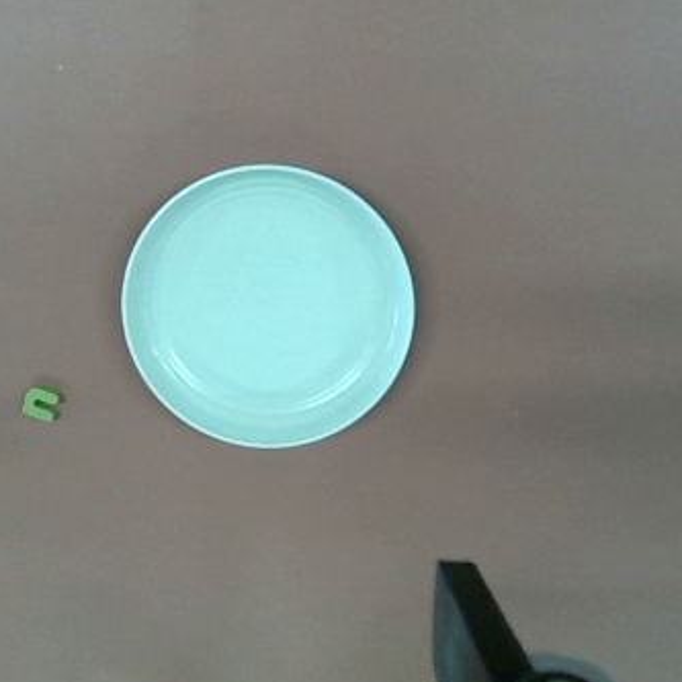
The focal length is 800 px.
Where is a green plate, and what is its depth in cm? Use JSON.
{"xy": [271, 306], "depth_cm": 55.8}
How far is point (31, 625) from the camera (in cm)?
64.0
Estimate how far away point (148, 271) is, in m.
0.55
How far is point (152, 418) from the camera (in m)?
0.59
